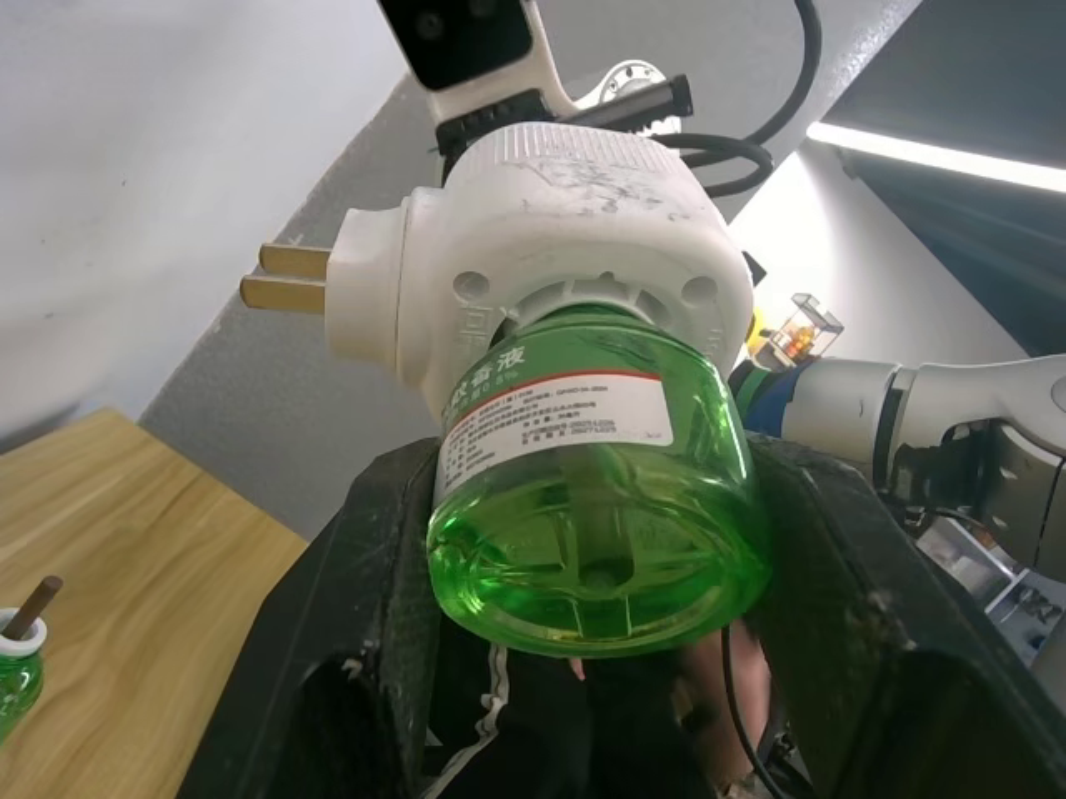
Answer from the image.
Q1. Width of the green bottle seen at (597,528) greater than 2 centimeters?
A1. yes

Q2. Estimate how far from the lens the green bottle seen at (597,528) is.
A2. 7.3 centimeters

